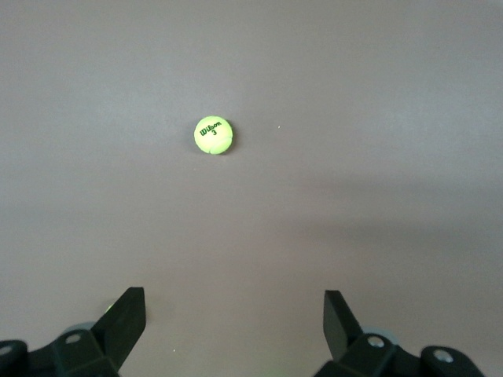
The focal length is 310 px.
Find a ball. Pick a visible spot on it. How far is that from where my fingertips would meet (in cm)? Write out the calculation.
Where the fingertips would meet: at (234, 307), depth ≈ 16.4 cm
Ball: at (214, 131), depth ≈ 53.1 cm
Forward = object depth − fingertip depth = 53.1 − 16.4 = 36.7 cm
Right of the fingertips ≈ -5.9 cm
Down from the fingertips ≈ -16.7 cm
Straight-line distance = √(forward² + right² + down²) = √(36.7² + (-5.9)² + (-16.7)²) = 40.8 cm
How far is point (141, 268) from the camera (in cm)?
64.0
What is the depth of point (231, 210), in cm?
61.5
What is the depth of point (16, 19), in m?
0.571
